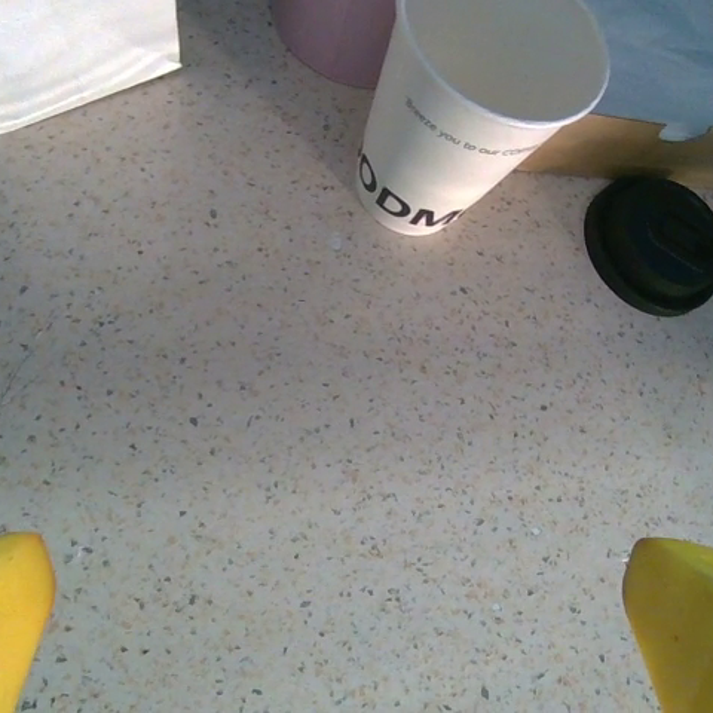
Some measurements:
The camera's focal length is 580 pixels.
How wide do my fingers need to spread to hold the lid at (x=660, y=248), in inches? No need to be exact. 3in, roughly.
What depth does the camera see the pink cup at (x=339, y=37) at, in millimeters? About 305mm.
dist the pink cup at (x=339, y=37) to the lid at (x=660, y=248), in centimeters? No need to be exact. About 21cm, straight-line.
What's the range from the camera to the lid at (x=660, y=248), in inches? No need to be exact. 13in from the camera.
